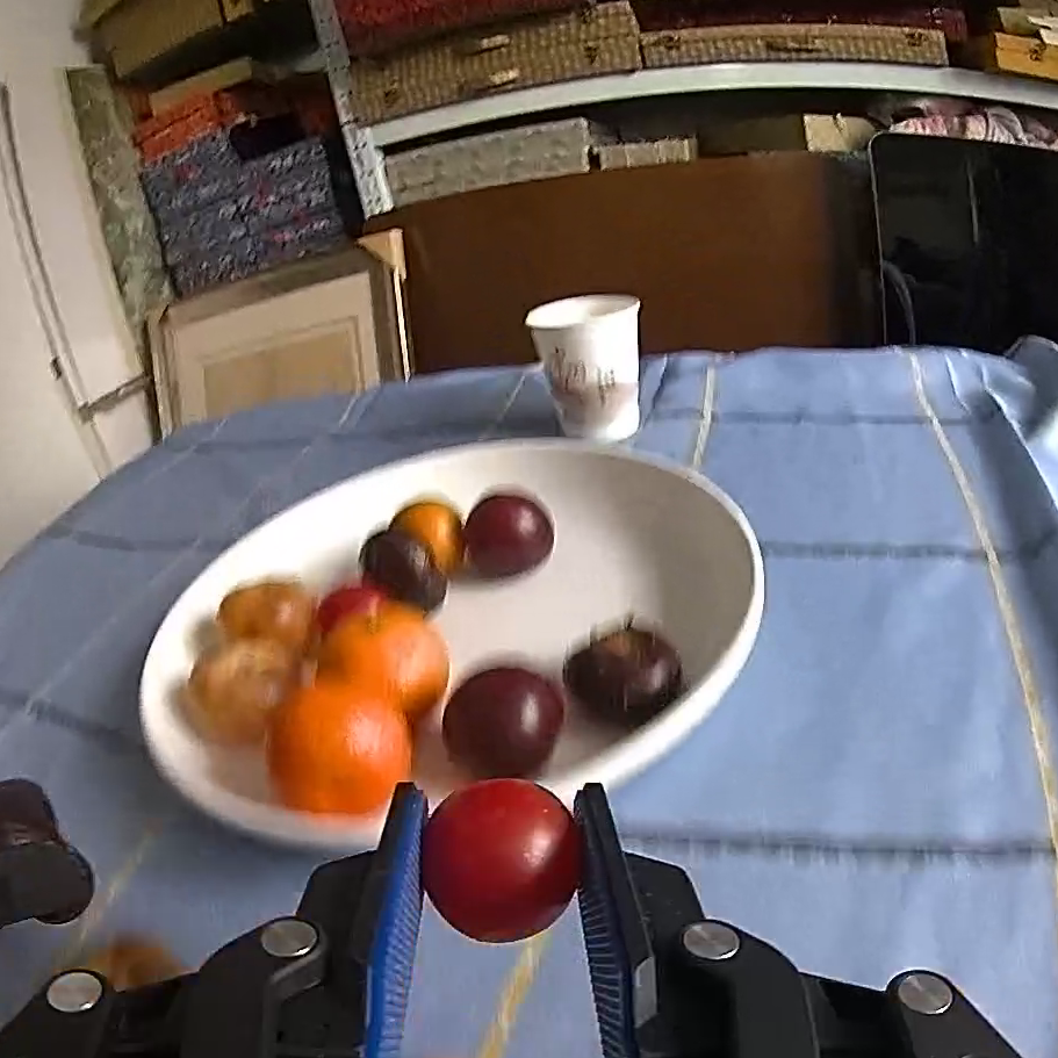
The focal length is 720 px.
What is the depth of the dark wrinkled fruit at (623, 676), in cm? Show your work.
True span ≈ 3.6 cm
Endpoints: (584, 708), (669, 641)
Span in pixels = √((669 − 584)² + (708 − 641)²) = 108 px
Distance = focal length × true span / span in pixels = 720 × 3.6 / 108 = 24.0 cm
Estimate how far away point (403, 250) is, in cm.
120.9
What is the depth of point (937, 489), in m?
0.33
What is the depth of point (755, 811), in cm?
20.8
